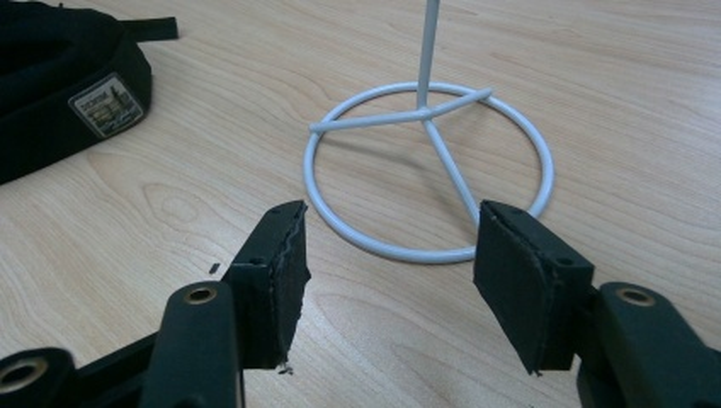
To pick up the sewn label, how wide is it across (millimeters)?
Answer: 32mm.
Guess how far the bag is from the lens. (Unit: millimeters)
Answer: 212mm.
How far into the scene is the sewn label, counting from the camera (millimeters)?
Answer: 223mm.
